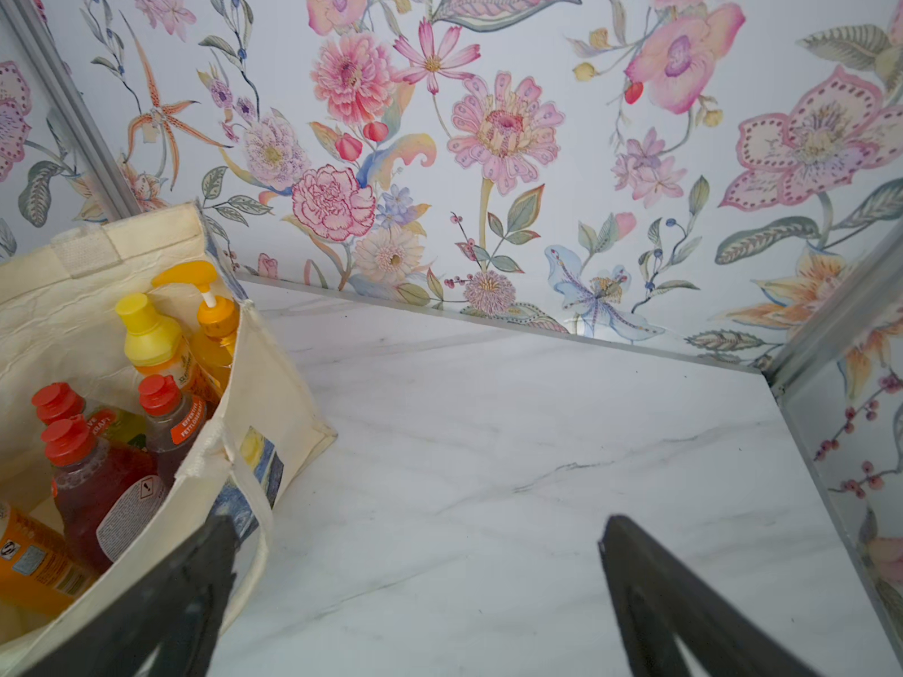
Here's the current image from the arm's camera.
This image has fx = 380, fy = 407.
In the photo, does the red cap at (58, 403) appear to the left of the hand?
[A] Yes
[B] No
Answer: [A]
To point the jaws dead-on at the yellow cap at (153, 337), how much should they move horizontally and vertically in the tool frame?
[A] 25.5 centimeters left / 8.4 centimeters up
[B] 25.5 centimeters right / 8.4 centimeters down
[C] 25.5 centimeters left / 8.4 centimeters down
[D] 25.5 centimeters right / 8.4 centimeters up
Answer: [C]
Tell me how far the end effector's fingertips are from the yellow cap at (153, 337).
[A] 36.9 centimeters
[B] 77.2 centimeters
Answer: [A]
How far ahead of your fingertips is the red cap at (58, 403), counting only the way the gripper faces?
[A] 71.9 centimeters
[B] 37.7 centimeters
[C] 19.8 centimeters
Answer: [C]
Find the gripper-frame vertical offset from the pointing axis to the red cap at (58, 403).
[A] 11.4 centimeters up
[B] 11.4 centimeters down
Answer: [B]
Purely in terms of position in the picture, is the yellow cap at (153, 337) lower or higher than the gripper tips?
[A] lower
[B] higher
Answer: [B]
